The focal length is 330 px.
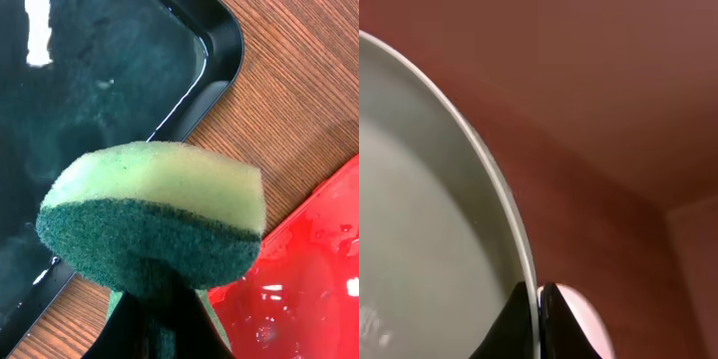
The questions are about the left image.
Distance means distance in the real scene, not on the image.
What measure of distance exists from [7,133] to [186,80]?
4.45 inches

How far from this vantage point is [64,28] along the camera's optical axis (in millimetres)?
181

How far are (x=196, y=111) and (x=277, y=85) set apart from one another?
0.064 meters

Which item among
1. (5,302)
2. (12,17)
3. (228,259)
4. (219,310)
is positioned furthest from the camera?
(219,310)

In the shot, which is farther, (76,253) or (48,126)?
(48,126)

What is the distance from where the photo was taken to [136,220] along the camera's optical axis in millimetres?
73

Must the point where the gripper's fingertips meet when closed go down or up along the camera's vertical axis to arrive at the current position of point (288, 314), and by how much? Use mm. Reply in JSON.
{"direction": "down", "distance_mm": 71}

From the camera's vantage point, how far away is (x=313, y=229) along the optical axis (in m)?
0.240

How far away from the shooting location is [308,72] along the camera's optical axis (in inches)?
8.46

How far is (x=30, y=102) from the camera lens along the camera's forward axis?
0.187m

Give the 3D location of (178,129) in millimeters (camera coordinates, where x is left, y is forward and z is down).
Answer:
(1, 193, -30)

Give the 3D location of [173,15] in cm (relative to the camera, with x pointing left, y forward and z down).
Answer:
(0.3, 18.9, -9.6)

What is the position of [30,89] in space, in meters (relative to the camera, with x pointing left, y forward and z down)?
(0.088, 0.185, -0.053)

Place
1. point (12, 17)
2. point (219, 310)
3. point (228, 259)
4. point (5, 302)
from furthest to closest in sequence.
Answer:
point (219, 310)
point (5, 302)
point (12, 17)
point (228, 259)

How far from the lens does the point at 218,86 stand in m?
0.176

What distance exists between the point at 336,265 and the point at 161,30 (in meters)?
0.210

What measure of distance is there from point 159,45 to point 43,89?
7.3 centimetres

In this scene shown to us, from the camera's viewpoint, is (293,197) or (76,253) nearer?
(76,253)

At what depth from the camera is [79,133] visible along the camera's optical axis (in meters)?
0.196

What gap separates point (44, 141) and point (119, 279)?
14.1 cm

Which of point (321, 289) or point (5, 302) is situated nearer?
point (5, 302)

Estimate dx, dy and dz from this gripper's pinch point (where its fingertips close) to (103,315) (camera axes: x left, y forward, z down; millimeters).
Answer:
(49, 139, 66)

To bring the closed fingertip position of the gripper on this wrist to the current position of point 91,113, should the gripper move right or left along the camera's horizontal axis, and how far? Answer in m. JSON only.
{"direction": "left", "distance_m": 0.048}

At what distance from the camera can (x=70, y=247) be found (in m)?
0.081

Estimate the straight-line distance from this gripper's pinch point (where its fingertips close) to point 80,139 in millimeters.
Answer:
130

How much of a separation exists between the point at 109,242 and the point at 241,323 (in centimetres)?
20.9

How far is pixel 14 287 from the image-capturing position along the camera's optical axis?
21.3 centimetres
